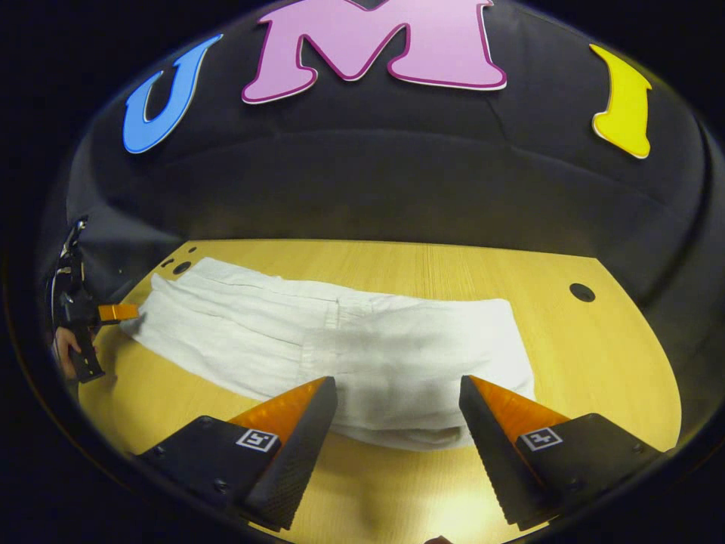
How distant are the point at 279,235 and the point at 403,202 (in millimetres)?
285

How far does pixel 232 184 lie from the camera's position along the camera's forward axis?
40.6 centimetres

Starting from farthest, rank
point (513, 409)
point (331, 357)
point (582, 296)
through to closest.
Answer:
point (582, 296) > point (331, 357) > point (513, 409)

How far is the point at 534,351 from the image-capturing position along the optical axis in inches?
8.88

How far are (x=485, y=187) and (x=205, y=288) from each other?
0.527 meters

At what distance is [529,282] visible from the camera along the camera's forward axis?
33.5 cm

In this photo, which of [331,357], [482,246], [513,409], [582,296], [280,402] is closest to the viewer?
[513,409]

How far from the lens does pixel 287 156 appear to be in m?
0.345

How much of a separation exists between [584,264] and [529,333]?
0.988 feet

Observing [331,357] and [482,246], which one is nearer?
[331,357]

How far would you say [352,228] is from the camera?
1.521 feet

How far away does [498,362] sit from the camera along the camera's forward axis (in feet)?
0.622

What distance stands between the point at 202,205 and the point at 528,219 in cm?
69.3

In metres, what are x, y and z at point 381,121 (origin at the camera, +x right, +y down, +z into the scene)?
(0.018, -0.238, 0.276)

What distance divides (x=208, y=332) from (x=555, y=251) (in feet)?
2.179

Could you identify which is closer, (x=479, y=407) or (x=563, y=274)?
(x=479, y=407)

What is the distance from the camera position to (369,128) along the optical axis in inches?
11.33

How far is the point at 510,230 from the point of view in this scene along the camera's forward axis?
0.381 metres

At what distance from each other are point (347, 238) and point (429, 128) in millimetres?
289

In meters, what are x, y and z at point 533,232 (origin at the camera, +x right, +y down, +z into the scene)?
(0.320, -0.090, 0.370)

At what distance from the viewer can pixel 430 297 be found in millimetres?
340

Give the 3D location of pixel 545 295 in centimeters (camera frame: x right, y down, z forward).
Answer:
(29.2, 4.1, 30.6)

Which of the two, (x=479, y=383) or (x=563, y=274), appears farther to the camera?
(x=563, y=274)
